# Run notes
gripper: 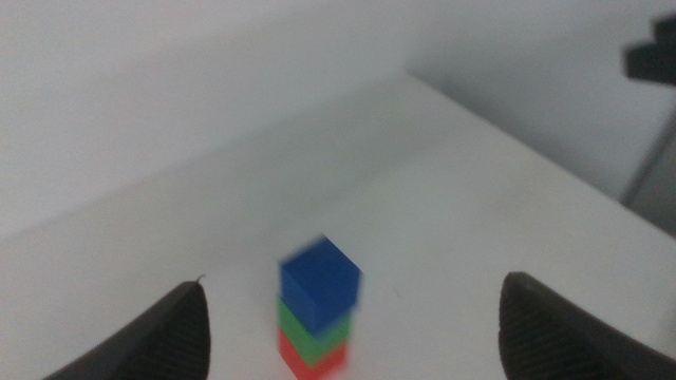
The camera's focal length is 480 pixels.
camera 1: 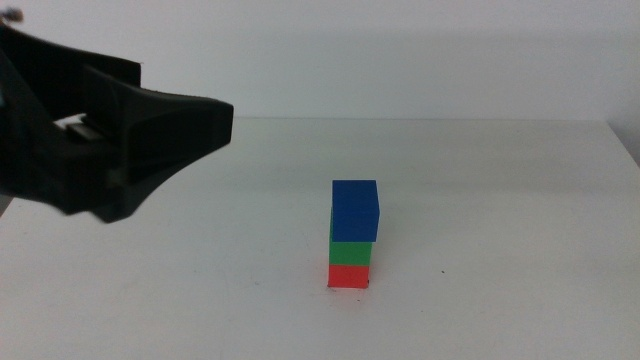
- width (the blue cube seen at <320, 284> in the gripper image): 7.0 cm
